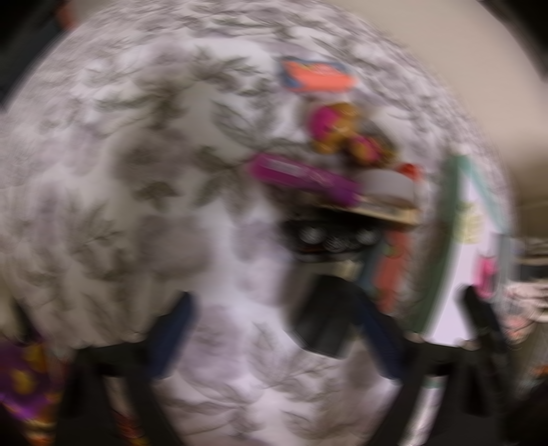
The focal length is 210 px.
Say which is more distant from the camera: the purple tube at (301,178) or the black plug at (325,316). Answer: purple tube
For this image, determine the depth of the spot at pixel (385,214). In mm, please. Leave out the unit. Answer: 136
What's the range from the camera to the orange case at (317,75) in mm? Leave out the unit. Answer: 153
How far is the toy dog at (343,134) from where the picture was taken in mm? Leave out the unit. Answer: 139
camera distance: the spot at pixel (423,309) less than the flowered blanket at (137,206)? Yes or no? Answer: No
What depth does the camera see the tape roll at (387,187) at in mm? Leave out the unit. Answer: 132
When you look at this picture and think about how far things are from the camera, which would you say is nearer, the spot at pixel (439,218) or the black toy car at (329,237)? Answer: black toy car at (329,237)
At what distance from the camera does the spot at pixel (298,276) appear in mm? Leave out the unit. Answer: 155
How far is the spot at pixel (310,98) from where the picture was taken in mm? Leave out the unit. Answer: 170
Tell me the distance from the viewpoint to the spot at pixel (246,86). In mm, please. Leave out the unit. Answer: 158
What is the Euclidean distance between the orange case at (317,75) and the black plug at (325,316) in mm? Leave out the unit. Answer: 201
